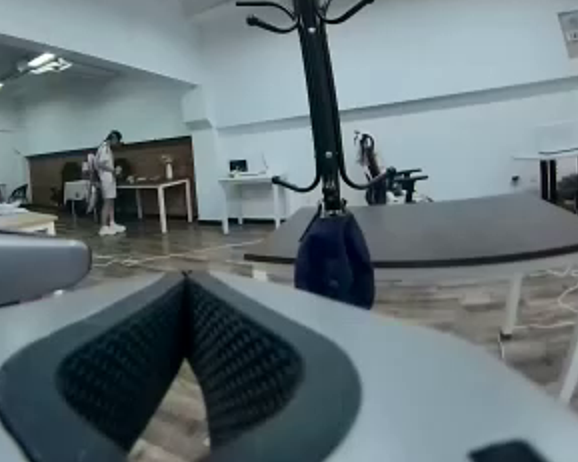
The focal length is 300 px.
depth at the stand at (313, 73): 54 centimetres
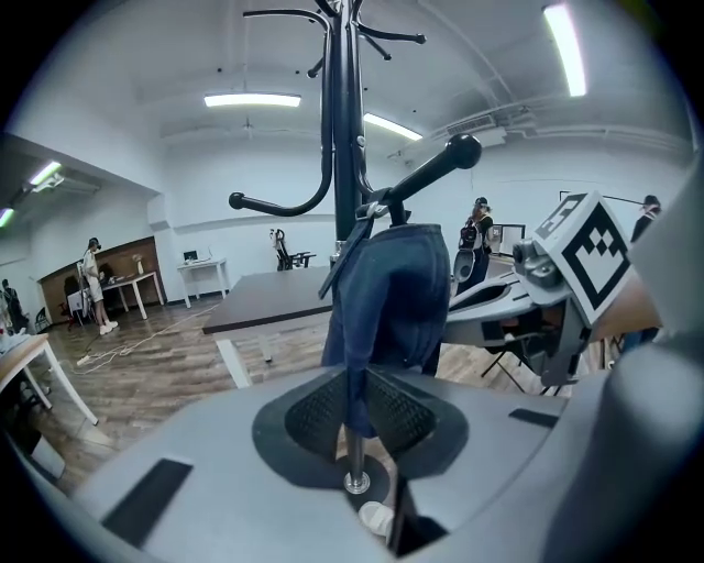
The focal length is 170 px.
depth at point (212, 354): 126 centimetres
